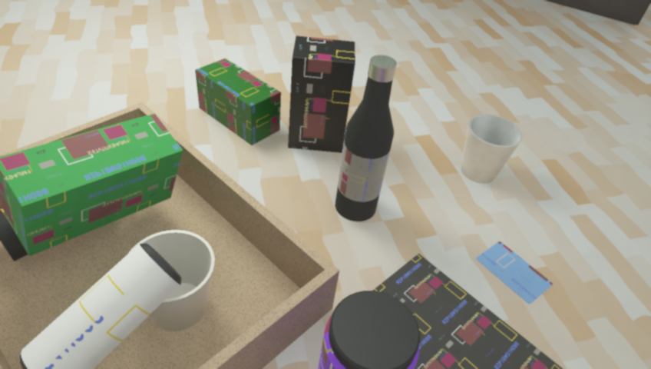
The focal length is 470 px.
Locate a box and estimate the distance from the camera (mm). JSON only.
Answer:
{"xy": [320, 93], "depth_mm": 689}

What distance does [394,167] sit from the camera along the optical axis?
0.751 meters

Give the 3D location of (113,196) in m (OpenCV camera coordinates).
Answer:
(-0.234, 0.013, 0.522)

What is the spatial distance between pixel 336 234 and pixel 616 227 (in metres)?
0.419

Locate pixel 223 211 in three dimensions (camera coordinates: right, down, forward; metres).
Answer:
(-0.137, 0.035, 0.630)

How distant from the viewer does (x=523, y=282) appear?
0.608 meters

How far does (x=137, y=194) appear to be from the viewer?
0.553m

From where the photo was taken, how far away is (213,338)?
0.512 metres

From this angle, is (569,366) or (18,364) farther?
(569,366)

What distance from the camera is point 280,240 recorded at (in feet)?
1.796

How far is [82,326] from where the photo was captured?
1.283ft

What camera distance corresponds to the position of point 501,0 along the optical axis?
4.303ft

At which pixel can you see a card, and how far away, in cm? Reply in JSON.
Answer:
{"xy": [514, 272], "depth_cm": 61.9}

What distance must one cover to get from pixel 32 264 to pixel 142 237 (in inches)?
4.88

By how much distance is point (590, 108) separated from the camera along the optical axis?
938 millimetres

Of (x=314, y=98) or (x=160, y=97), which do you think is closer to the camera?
(x=314, y=98)

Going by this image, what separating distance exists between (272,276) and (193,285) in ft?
0.306

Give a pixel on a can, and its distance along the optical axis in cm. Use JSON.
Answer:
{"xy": [104, 314], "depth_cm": 39.6}

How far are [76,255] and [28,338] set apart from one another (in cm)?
10.9

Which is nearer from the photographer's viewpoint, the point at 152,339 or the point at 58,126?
the point at 152,339
